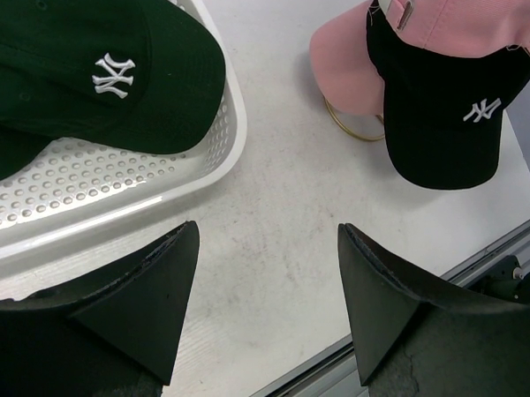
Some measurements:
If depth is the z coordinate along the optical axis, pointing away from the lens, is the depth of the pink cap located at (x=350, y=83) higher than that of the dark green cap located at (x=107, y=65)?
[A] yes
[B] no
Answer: [A] yes
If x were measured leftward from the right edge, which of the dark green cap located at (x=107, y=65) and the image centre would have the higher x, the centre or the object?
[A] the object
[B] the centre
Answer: [A] the object
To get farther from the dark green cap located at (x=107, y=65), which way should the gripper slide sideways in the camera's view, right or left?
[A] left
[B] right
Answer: [B] right
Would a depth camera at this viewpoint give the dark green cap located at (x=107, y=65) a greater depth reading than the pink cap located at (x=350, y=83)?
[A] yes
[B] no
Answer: [B] no
